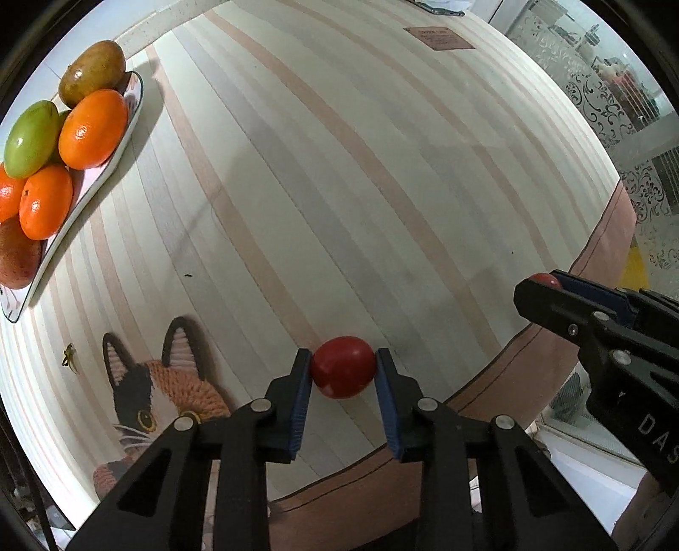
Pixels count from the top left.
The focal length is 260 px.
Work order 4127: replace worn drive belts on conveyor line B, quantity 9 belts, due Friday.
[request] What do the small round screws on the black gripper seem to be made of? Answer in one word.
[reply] Metal
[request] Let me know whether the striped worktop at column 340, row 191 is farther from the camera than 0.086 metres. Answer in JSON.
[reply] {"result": true}
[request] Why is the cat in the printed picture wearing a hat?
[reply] It has no hat, just bare ears.
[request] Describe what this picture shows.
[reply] A black gripper holds a small round red object above a striped cloth with a cat picture on it, with a plate of fruit at the upper left.
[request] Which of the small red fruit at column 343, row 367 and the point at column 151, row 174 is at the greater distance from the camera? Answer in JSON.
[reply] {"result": "point at column 151, row 174"}
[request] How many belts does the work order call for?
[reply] The work order calls for 9 belts.
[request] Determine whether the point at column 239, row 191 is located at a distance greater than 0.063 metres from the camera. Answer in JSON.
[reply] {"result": true}
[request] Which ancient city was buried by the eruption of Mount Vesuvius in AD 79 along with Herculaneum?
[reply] Pompeii was buried by that eruption.
